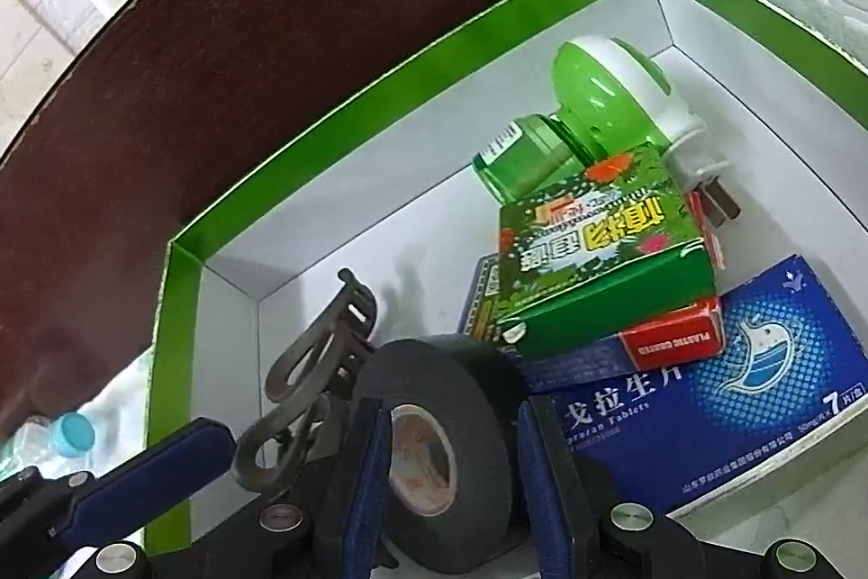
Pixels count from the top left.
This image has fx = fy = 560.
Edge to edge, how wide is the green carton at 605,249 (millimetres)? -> 57 millimetres.
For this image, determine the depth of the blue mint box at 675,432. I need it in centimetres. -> 14.0 centimetres.
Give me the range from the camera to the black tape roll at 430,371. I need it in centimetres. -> 14.3 centimetres.
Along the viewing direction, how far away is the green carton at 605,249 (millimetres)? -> 142 millimetres.
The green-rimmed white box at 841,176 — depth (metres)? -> 0.154 metres.
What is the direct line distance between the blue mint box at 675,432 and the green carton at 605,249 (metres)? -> 0.055 metres.
